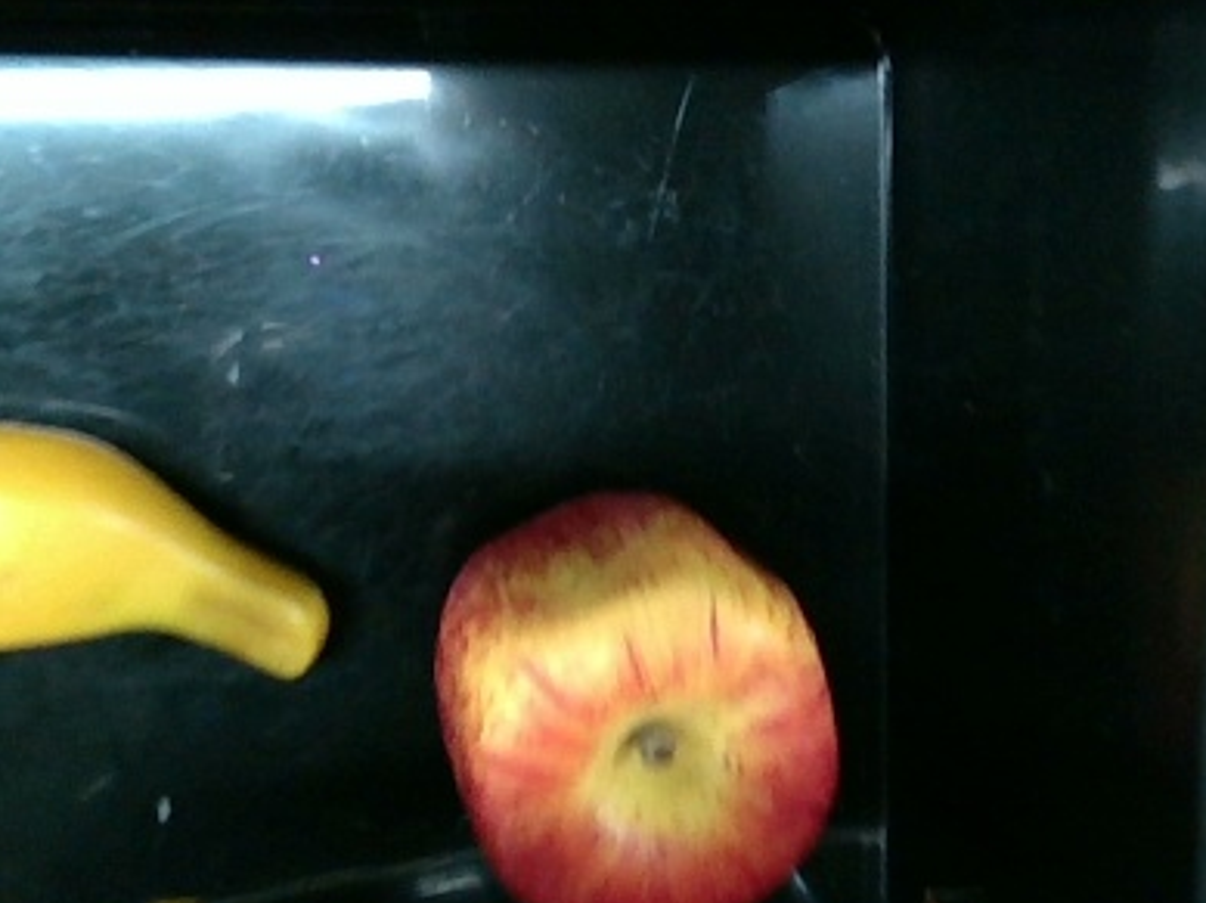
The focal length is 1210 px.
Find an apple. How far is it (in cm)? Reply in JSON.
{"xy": [630, 684], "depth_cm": 18.7}
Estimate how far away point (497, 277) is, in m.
0.236
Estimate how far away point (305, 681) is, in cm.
24.0
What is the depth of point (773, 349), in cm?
25.2
